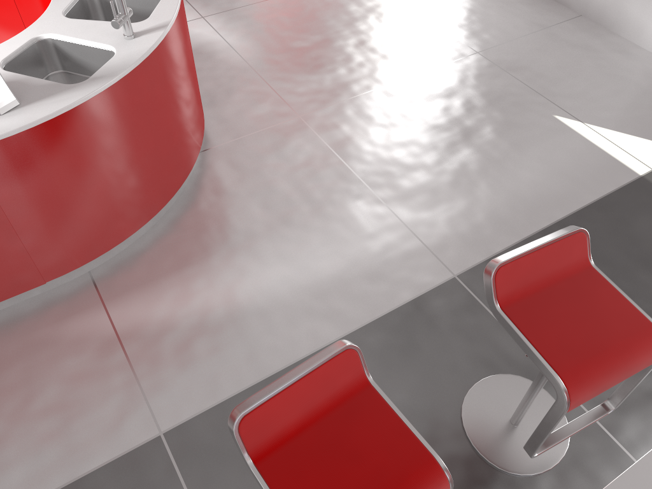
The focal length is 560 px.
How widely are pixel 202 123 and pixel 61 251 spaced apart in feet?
3.79

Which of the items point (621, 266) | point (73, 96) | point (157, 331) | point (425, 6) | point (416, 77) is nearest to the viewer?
point (73, 96)

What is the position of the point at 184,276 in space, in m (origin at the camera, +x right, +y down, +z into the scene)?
(-0.68, 0.15, 2.72)

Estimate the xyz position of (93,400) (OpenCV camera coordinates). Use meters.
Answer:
(-0.94, 0.63, 2.30)

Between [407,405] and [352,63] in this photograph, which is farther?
[352,63]

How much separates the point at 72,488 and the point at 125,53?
5.71 ft

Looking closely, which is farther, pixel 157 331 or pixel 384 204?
pixel 384 204

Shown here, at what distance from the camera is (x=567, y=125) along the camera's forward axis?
11.6 feet

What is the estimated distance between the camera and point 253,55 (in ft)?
13.3

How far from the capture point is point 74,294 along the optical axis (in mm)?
2644

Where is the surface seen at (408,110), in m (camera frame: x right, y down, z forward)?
(0.53, -0.86, 3.63)

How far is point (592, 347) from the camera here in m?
1.63

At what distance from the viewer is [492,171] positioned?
325 cm

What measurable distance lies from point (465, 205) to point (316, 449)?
76.9 inches

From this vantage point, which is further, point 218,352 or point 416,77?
point 416,77

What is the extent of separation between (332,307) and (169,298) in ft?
2.50

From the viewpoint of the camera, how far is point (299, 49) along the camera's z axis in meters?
4.11

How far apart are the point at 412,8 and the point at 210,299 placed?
314 centimetres

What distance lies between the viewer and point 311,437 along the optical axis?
1.45 meters

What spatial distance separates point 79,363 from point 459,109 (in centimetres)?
267

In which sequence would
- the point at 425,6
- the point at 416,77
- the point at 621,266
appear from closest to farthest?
the point at 621,266
the point at 416,77
the point at 425,6

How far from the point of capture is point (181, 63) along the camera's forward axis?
2.76m

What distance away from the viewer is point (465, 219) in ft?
9.83
